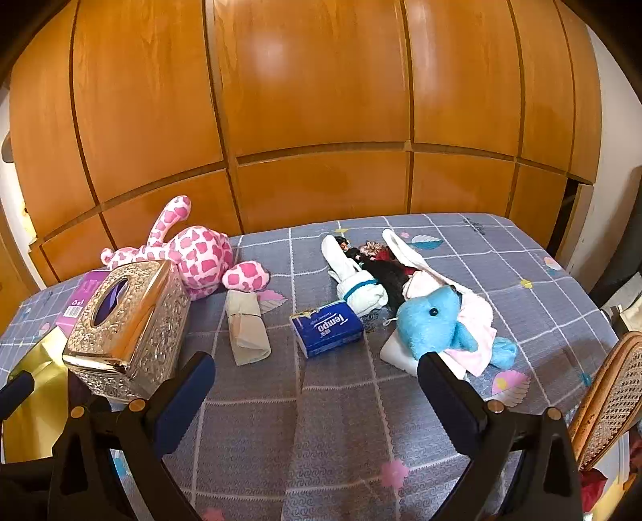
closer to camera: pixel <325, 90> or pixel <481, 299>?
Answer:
pixel <481, 299>
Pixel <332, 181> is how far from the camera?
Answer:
0.485 m
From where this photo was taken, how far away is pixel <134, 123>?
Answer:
0.333 m
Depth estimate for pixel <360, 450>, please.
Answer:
0.179 m
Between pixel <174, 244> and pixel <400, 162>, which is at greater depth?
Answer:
pixel <400, 162>
